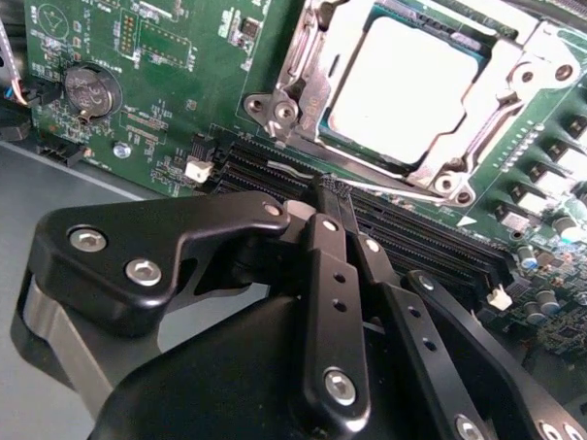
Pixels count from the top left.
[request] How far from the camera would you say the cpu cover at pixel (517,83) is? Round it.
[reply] 5 inches
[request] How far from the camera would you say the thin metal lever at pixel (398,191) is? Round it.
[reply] 6 inches
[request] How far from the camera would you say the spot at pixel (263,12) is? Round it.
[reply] 5 inches
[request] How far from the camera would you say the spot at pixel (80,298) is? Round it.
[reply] 3 inches
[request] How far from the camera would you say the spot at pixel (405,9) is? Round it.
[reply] 5 inches
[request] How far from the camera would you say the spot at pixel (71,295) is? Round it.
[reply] 3 inches
